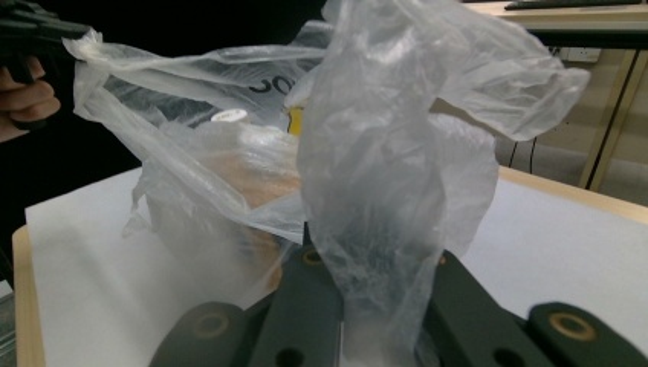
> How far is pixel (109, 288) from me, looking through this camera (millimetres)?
That's 339mm.
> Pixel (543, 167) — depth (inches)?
Depth: 60.6in.
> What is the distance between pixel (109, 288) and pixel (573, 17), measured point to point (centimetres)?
About 140.8cm apart.
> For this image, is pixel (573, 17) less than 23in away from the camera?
No.
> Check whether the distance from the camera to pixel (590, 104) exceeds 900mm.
Yes.
